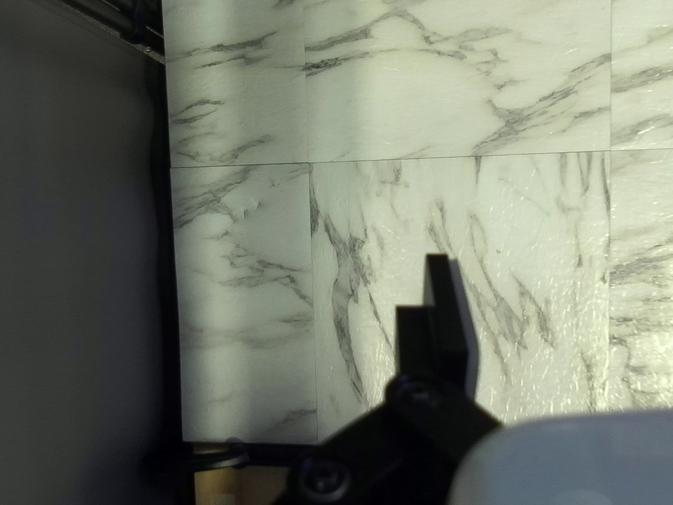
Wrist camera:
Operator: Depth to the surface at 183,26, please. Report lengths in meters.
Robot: Looks like 0.667 m.
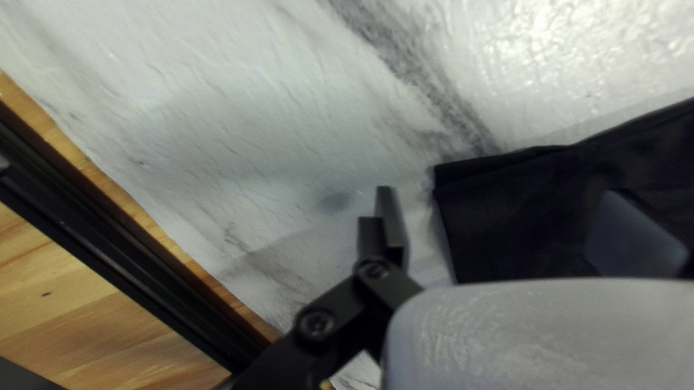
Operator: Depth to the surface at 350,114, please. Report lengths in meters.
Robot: Looks like 0.145 m.
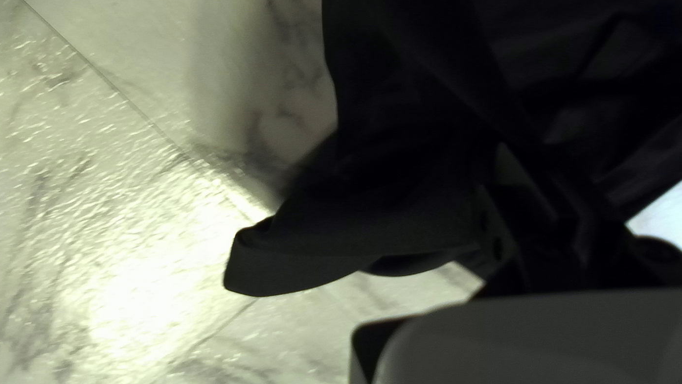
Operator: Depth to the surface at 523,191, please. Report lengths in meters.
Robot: Looks like 0.132 m.
